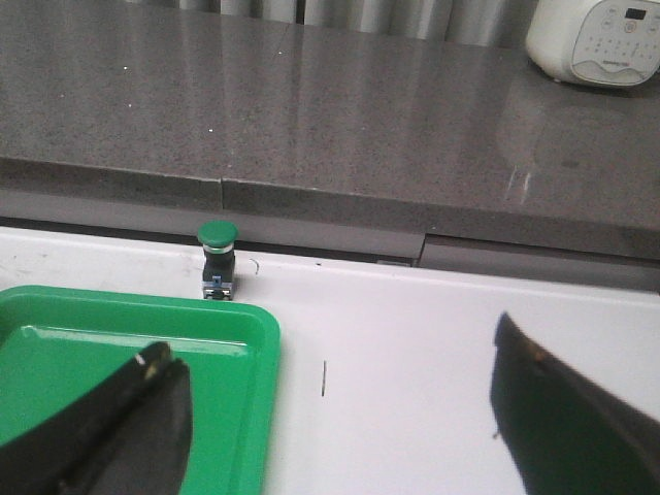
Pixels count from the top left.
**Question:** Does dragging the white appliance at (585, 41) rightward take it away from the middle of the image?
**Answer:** yes

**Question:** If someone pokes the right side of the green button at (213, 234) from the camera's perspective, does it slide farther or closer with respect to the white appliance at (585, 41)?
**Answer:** farther

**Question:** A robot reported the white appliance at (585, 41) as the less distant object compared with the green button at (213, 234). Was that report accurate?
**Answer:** no

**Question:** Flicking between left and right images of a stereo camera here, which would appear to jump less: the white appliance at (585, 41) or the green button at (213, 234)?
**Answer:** the white appliance

